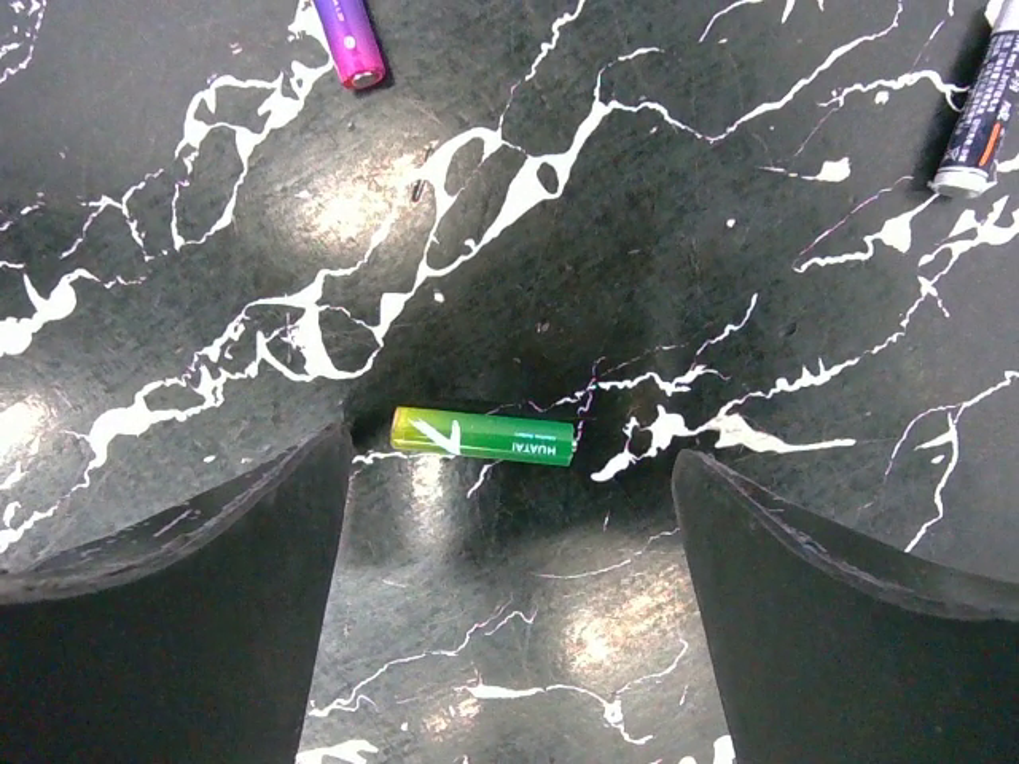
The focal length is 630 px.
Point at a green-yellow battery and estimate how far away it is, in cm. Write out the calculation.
Position in the image: (483, 436)
Edges: (390, 427), (574, 445)
Apparent span = √((574 − 390)² + (445 − 427)²) = 185 px
Real span ≈ 4.3 cm
Distance = focal length × real span / apparent span = 630 × 4.3 / 185 = 14.6 cm
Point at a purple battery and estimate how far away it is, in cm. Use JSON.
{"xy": [351, 35], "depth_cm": 13.2}
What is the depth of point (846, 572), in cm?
7.8
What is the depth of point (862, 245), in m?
0.145
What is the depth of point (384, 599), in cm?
16.3
